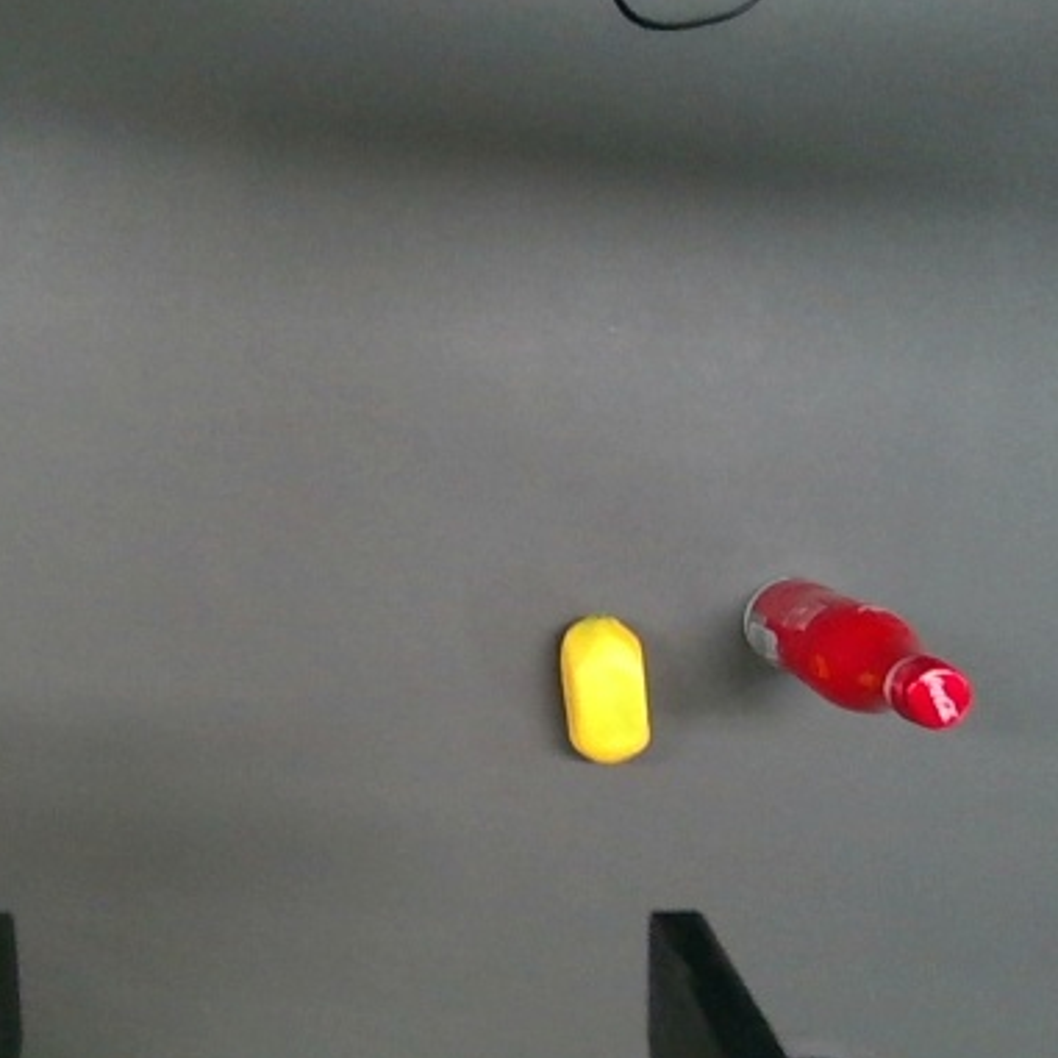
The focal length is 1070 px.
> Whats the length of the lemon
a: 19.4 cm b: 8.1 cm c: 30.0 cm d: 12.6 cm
b
